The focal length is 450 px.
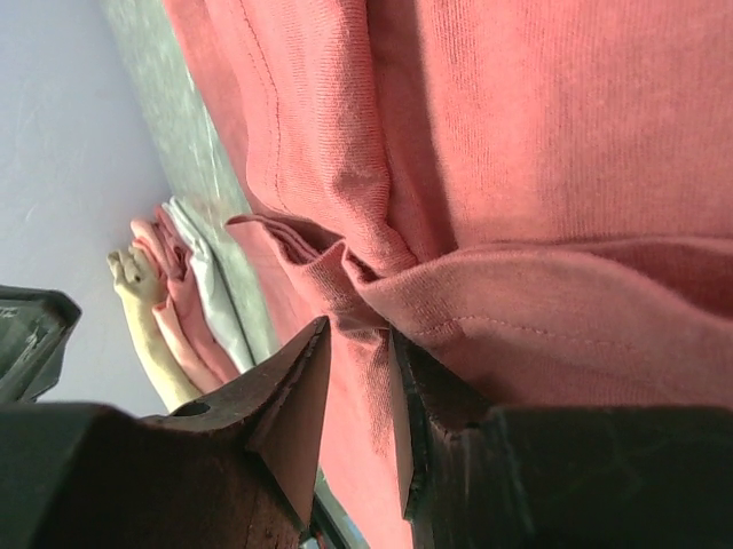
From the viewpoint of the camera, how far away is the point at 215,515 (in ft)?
0.186

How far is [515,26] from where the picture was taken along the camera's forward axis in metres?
0.079

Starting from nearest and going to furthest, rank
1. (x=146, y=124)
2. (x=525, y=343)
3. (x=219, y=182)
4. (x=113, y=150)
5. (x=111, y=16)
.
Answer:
(x=525, y=343) < (x=219, y=182) < (x=111, y=16) < (x=146, y=124) < (x=113, y=150)

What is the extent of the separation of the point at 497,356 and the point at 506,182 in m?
0.044

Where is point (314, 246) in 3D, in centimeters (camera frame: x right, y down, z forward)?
(-2.3, -1.0, 17.3)

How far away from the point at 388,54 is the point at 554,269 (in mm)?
66

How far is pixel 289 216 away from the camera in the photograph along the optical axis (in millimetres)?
183

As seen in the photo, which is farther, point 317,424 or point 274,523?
point 317,424

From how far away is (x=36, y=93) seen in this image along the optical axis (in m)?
0.544

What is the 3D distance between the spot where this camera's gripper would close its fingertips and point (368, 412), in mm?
42

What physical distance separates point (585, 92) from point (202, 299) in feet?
1.517

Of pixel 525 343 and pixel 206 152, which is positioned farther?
pixel 206 152

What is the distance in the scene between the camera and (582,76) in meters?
0.073

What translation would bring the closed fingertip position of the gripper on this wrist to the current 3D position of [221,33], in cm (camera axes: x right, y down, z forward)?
(-5.2, -10.7, 1.7)

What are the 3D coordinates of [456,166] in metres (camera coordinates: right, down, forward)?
(0.019, -0.025, 0.106)

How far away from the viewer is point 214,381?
52.2cm

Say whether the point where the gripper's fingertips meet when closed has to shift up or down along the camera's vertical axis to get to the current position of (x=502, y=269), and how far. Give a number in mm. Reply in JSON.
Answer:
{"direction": "up", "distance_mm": 19}

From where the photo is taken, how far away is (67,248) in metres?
0.603

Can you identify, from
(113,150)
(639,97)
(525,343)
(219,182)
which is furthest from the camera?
(113,150)

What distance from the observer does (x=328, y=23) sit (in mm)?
105

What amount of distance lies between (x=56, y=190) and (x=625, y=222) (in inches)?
27.05

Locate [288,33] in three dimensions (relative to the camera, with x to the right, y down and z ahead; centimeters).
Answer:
(-2.4, -6.6, 12.4)

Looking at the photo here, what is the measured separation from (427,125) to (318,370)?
0.070 m

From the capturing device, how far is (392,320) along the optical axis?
5.17 inches

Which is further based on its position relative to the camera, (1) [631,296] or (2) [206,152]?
(2) [206,152]

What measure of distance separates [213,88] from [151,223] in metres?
0.474

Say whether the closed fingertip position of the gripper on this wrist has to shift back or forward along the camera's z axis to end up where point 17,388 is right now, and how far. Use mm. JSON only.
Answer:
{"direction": "forward", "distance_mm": 41}
